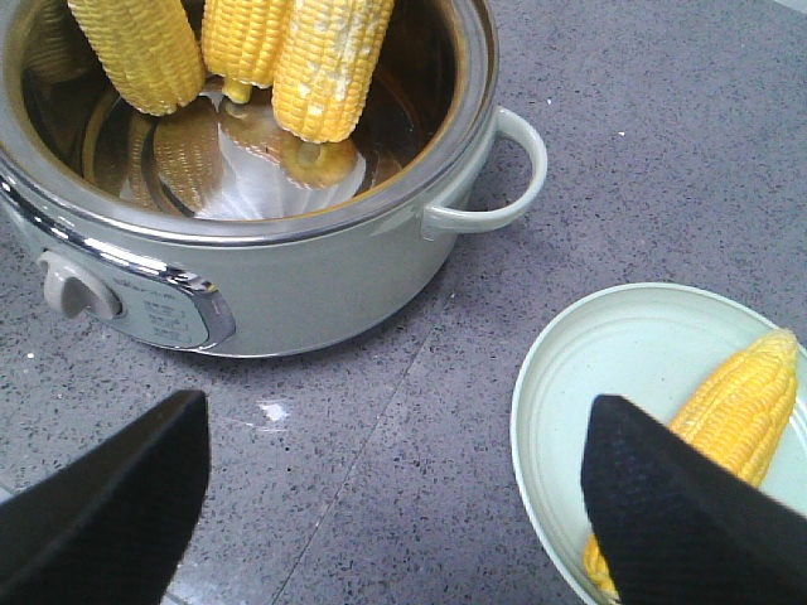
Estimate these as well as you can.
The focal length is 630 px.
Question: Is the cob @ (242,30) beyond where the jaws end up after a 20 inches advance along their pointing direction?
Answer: Nope.

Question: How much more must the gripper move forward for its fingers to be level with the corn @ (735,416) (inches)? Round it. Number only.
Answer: 7

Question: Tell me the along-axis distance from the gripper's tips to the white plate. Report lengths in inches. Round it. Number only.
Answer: 9

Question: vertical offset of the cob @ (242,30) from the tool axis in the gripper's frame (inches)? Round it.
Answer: 3 up

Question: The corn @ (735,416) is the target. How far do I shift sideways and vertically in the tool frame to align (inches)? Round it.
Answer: 7 right / 4 down

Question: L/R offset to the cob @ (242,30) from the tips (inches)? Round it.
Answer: 3 left

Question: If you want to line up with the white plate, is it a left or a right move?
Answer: right

